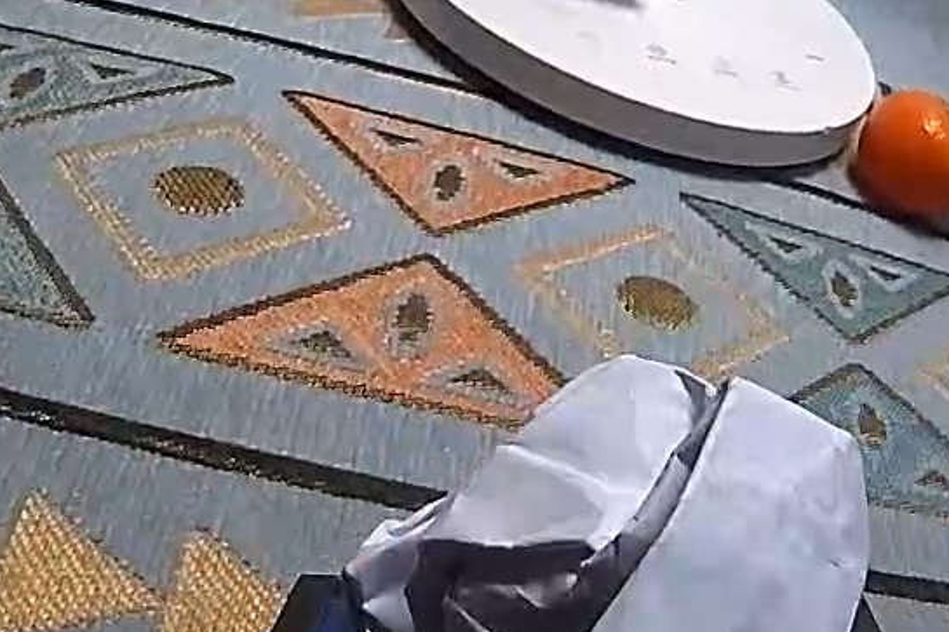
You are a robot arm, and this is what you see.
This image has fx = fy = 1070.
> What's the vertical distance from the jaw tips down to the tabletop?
31 mm
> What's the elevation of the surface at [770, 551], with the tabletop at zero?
72 mm
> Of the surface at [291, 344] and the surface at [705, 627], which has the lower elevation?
The surface at [291, 344]
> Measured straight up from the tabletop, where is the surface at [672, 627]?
68 mm
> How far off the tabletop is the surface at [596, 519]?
65 mm
